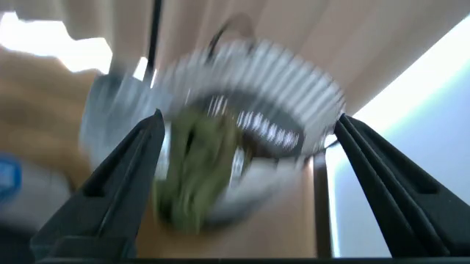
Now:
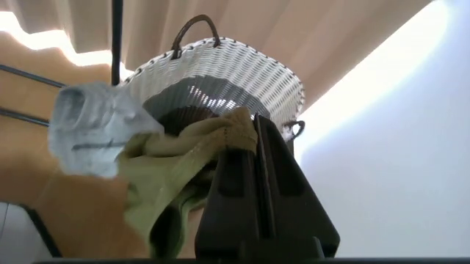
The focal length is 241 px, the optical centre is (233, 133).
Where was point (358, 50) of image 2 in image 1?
[401, 61]
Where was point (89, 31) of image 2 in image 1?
[128, 38]
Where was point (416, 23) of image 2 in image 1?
out of view
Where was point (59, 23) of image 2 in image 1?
[100, 30]
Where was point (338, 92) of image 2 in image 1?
[377, 105]
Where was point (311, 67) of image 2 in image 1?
[347, 79]
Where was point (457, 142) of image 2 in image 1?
out of view
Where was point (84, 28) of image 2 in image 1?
[123, 35]
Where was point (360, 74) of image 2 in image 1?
[403, 85]
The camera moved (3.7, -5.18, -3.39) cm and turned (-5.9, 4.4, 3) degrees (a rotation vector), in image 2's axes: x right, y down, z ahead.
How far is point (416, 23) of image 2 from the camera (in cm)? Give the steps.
Match in image 1: out of view, so can't triangulate
Estimated depth: about 62.1 cm
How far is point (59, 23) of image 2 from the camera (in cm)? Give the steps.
Match in image 1: (100, 30)
Lens distortion: small
Without the rotation = (100, 30) rotated by (5.9, -4.4, -3) degrees = (60, 2)
Parallax in y = 2 - 23 = -21 px
Pixels from centre = 2 - 133 = -131 px
Depth = (focal length * move down - pixels from centre * move ahead) / parallax = (241 * (-5.18) - (-131) * (-3.39)) / (-21) = (-1248.38 - 444.09) / (-21) = -1692.47 / (-21) = 80.6 cm
